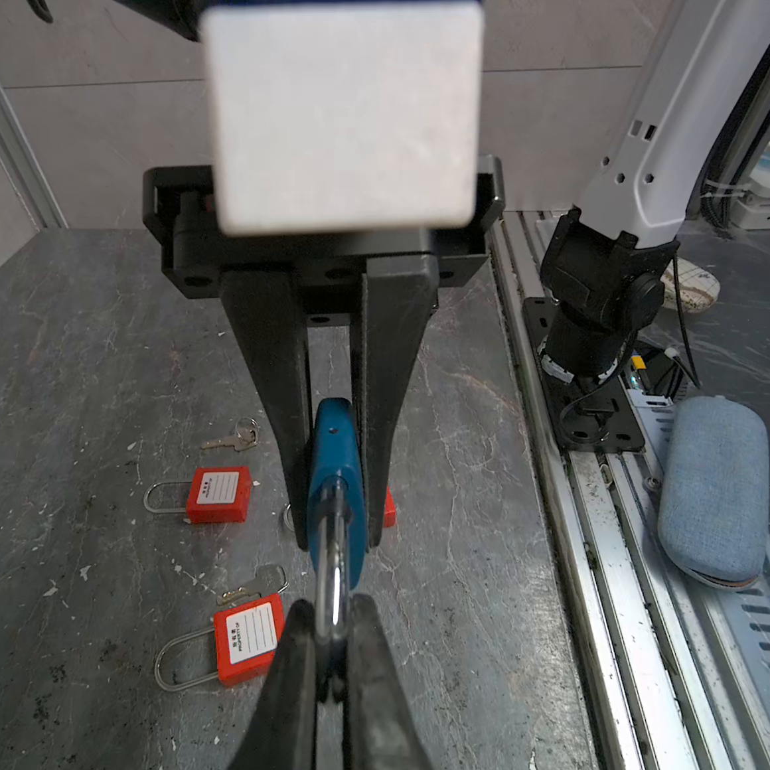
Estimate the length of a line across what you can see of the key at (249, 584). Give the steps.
True span ≈ 4.8 cm
Opposite edges: (221, 594), (285, 574)
Span in pixels = √((285 - 221)² + (594 - 574)²) = 67 px
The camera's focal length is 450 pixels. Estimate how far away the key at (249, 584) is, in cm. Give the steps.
Depth = focal length · true span / span in pixels = 450 · 4.8 / 67 = 32.2 cm
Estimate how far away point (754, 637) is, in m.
0.29
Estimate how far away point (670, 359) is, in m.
0.45
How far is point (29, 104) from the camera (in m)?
0.66
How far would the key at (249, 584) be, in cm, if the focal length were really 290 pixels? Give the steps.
Depth = focal length · true span / span in pixels = 290 · 4.8 / 67 = 20.8 cm
